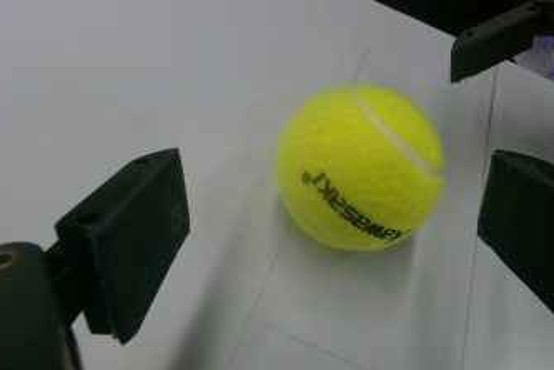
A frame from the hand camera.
[request] How far should the jaws open to grab the ball near (361, 167)? Tell me briefly.
[reply] Maybe 6.1 cm.
[request] depth of the ball near (361, 167)
Tell me briefly.
[reply] About 11.8 cm.
